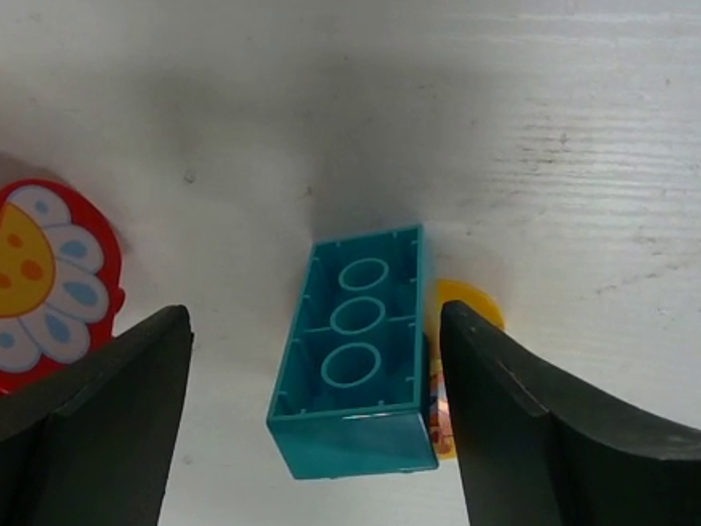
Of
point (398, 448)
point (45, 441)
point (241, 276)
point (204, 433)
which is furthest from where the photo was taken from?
point (204, 433)

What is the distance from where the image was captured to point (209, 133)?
6.37 inches

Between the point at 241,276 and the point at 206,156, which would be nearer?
the point at 206,156

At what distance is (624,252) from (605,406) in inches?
3.81

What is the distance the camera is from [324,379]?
127 millimetres

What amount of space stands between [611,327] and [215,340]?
12.2 cm

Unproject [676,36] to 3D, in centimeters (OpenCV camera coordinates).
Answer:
(7.1, -5.0, 13.7)

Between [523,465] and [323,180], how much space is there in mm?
100

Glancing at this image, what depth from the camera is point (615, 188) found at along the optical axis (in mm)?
161

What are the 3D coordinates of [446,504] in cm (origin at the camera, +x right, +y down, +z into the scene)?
(3.7, 9.2, 24.6)

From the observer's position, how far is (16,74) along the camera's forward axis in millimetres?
156

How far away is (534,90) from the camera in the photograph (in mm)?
147

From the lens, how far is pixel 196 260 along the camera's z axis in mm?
187

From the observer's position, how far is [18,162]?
172 mm

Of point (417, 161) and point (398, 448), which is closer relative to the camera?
point (398, 448)

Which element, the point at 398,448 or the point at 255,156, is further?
the point at 255,156

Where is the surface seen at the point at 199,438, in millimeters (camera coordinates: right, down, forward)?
(-56, 65, 237)

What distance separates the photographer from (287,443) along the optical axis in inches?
4.87

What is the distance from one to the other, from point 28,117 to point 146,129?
0.033m

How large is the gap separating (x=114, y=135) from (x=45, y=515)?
0.112 metres

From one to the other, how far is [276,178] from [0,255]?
6.9 centimetres

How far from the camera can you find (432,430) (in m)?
0.125

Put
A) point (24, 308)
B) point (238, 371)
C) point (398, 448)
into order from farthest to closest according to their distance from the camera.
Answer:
point (238, 371) → point (24, 308) → point (398, 448)
